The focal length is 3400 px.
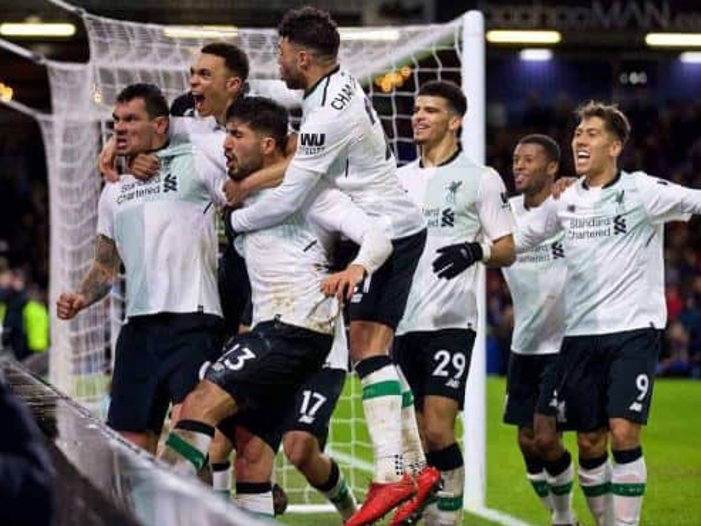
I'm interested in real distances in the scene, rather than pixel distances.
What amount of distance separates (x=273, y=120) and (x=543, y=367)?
15.2ft

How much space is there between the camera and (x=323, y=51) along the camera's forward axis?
13.0 meters

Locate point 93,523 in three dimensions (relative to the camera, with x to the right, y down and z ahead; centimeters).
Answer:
(-58, 59, 774)

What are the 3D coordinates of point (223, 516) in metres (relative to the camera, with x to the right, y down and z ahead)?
(-0.23, 0.46, 6.22)

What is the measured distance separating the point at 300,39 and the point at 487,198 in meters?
2.86

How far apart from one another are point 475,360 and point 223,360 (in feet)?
27.2

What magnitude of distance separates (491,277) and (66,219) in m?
25.1

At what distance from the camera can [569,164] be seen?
56.9 metres

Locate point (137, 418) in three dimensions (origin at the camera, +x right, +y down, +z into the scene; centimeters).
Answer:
(-86, 63, 1371)

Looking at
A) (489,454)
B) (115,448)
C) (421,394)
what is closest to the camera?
(115,448)

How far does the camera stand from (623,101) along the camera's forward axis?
70.1m

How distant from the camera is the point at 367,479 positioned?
74.5ft

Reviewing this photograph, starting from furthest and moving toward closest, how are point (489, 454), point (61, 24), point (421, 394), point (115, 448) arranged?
point (61, 24)
point (489, 454)
point (421, 394)
point (115, 448)

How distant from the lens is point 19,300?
131 feet

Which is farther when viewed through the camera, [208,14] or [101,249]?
[208,14]

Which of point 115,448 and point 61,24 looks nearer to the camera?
point 115,448

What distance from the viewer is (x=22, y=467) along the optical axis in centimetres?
609

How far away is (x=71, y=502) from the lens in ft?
27.7

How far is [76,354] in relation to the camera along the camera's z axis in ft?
92.1

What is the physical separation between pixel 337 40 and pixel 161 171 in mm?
1297

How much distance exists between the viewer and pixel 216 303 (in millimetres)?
13998

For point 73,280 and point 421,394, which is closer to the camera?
point 421,394

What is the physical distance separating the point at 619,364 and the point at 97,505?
297 inches
